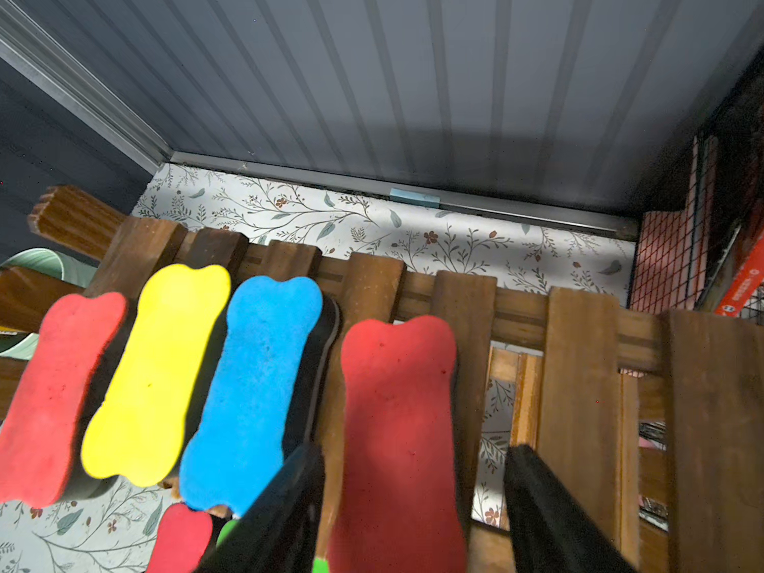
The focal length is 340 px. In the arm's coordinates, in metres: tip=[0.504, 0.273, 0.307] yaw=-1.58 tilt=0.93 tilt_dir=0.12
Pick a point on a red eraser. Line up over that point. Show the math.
Red eraser: pixel (26, 470)
Spot straight below the gripper: (418, 462)
Error right in the image ≈ -0.135 m
Error up in the image ≈ -0.004 m
Image right, in the arm's axes = (cos(yaw), sin(yaw)) = (cos(-1.58), sin(-1.58)) = (-0.009, -1.000)
Image up, in the arm's axes = (-sin(yaw), cos(yaw)) = (1.000, -0.009)
Move = error right * image right + error up * image up = -0.135 * (-0.009, -1.000) + (-0.004) * (1.000, -0.009) = (-0.003, 0.135) m
New position = tip + move = (0.504, 0.273) + (-0.003, 0.135) = (0.501, 0.408) m
Distance to move = sqrt((-0.003)^2 + 0.135^2) = 0.135 m
Already lined up (within 0.02 m)? 0.135 >= 0.02, so no
